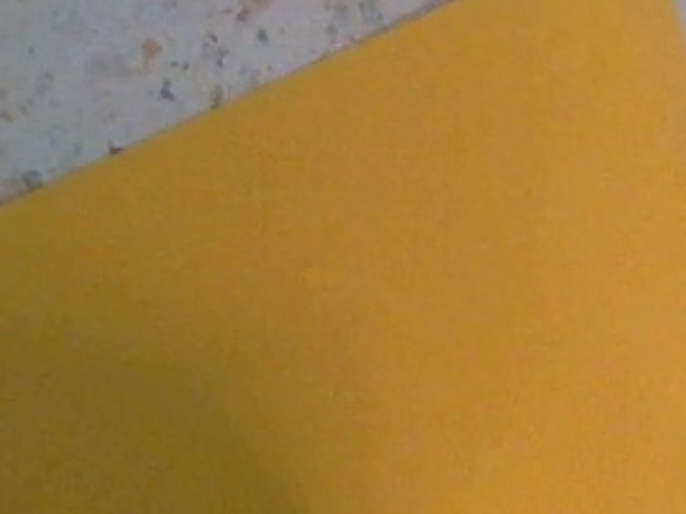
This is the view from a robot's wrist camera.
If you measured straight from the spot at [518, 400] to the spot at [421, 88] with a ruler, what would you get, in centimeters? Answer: 3 cm
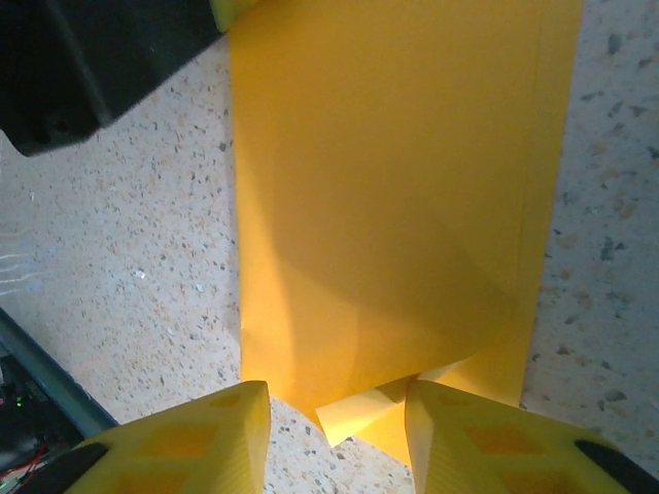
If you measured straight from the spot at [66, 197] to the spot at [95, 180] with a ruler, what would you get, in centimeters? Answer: 5 cm
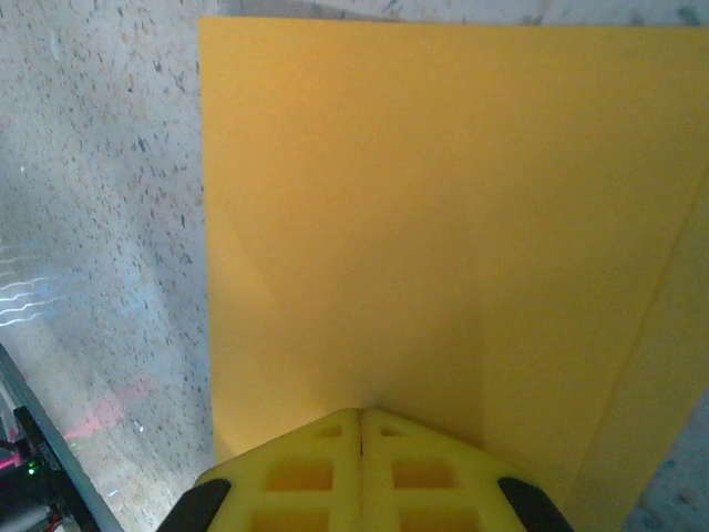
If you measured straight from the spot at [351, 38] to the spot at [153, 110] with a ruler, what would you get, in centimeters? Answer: 8 cm
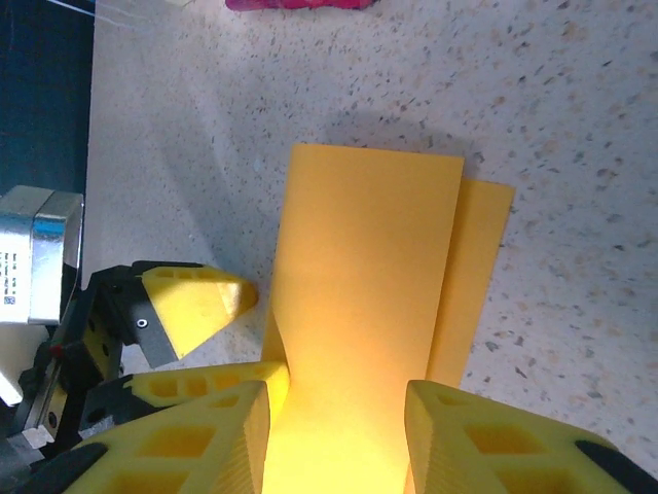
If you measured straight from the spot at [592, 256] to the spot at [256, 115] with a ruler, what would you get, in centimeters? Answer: 20 cm
